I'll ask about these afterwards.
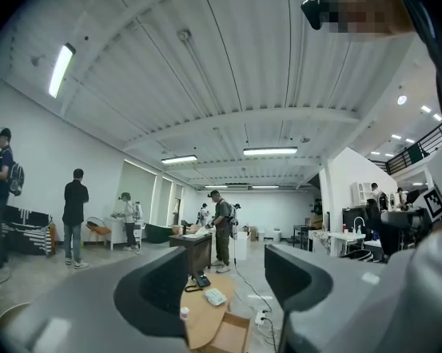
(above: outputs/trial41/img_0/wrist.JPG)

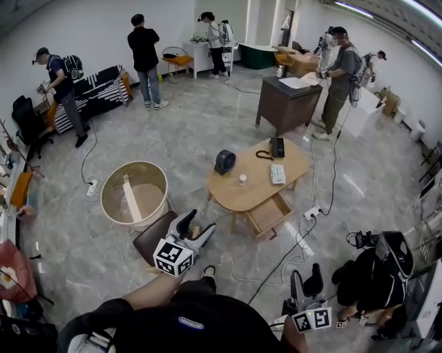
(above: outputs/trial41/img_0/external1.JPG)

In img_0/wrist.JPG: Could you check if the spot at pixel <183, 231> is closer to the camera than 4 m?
Yes
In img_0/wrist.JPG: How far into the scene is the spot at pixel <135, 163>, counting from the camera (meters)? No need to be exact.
3.5 m
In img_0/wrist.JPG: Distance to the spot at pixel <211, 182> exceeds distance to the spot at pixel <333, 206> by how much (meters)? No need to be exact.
2.8 m
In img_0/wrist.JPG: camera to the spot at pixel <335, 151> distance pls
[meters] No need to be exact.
2.2 m
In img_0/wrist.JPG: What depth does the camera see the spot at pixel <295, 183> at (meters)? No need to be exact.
4.5 m
